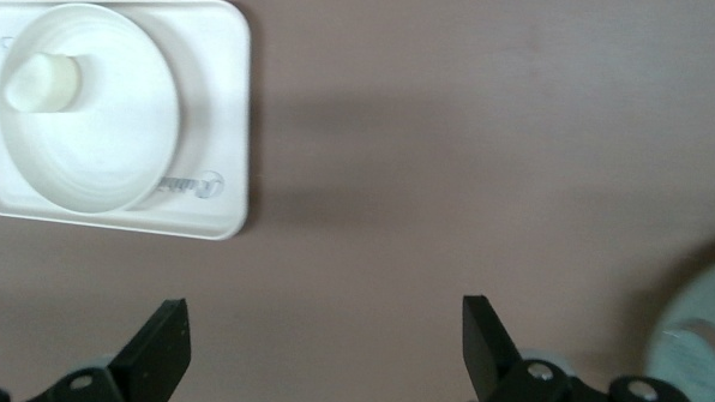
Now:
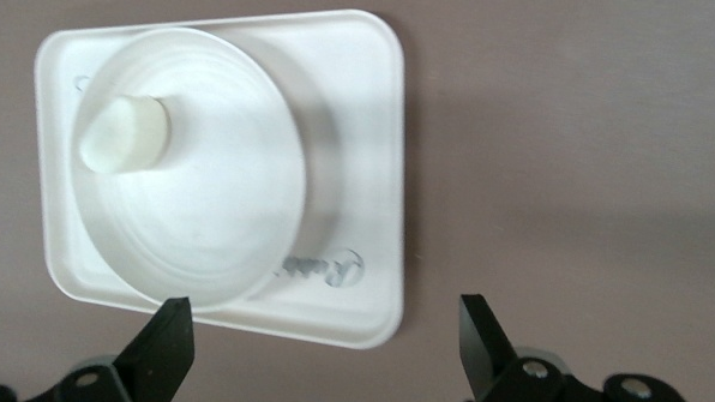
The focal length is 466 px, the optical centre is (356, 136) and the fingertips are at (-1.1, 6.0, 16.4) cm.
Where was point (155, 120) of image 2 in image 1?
[68, 73]
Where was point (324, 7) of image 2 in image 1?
out of view
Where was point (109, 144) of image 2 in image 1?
[30, 89]
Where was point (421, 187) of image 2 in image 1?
[263, 126]
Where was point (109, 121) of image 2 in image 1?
[31, 72]
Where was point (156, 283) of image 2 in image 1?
[68, 199]
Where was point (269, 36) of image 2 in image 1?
[157, 14]
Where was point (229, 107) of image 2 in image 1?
[127, 66]
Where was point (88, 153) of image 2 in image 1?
[12, 96]
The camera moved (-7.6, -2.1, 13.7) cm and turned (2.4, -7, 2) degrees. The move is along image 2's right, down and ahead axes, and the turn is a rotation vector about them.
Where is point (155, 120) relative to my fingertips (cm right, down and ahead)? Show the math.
Match in image 1: (68, 73)
Lens distortion: small, but there's too little parallax to triangulate reliably
Depth: about 34.1 cm
Right of the camera = (x - centre x) * depth / focal length = (155 - 356) * 34.1 / 466 = -14.7 cm
Down from the camera = (y - centre y) * depth / focal length = (120 - 136) * 34.1 / 466 = -1.2 cm
From the fingertips = (right, down, depth) - fingertips = (-14.7, -1.2, 34.1) - (-1.1, 6.0, 16.4) = (-13.6, -7.2, 17.7) cm
Between the fingers? no
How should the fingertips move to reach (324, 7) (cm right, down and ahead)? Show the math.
Match in image 1: out of view, so can't triangulate
Depth: about 31.0 cm
Right of the camera = (x - centre x) * depth / focal length = (324 - 356) * 31.0 / 466 = -2.1 cm
Down from the camera = (y - centre y) * depth / focal length = (7 - 136) * 31.0 / 466 = -8.6 cm
From the fingertips = (right, down, depth) - fingertips = (-2.1, -8.6, 31.0) - (-1.1, 6.0, 16.4) = (-1.0, -14.6, 14.6) cm
Between the fingers? no
